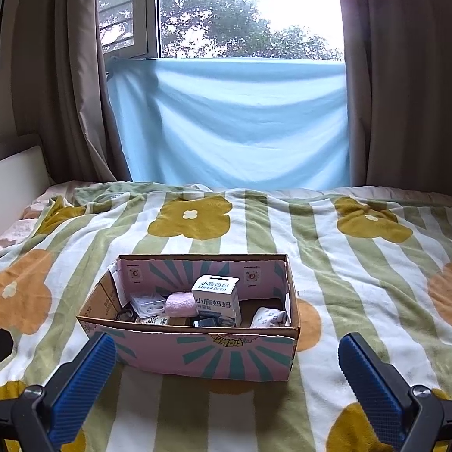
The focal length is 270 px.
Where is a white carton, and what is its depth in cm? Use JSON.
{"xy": [214, 293], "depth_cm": 39.7}
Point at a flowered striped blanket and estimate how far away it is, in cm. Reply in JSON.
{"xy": [413, 275], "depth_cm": 48.3}
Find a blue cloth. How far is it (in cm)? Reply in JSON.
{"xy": [257, 124], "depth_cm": 104.7}
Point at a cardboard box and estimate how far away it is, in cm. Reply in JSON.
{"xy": [238, 353], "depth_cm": 32.8}
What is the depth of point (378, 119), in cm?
79.1
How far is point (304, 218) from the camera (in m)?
0.776
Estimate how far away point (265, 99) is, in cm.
98.2
